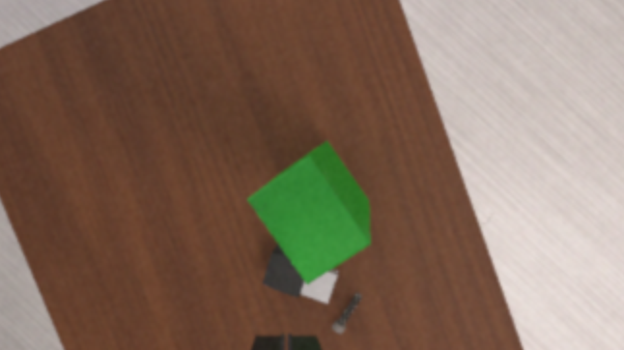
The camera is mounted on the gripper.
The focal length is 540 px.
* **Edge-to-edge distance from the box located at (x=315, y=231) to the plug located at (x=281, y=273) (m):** 0.015 metres
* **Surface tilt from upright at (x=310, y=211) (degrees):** 90 deg
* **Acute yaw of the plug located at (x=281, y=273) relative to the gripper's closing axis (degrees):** 17 deg
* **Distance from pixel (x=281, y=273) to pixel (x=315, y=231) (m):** 0.085 metres
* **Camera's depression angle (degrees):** 81 deg
